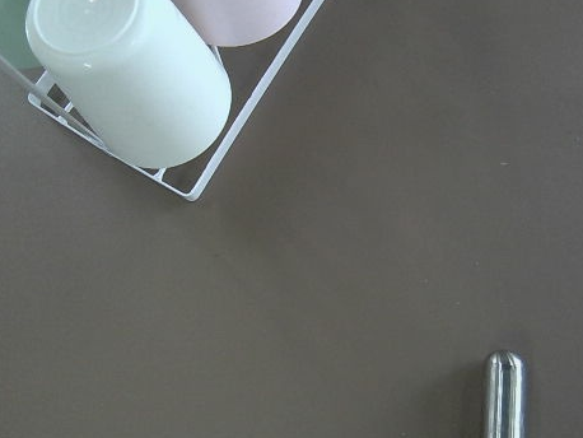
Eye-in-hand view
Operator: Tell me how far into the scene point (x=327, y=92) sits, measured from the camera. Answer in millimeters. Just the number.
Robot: 400
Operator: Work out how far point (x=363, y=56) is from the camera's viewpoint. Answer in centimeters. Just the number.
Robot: 40.3
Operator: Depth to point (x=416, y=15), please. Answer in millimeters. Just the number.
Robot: 405
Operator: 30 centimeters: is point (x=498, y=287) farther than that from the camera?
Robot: Yep.
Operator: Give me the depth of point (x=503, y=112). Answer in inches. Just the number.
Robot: 15.2
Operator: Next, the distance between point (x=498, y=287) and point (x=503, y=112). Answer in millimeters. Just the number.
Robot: 115
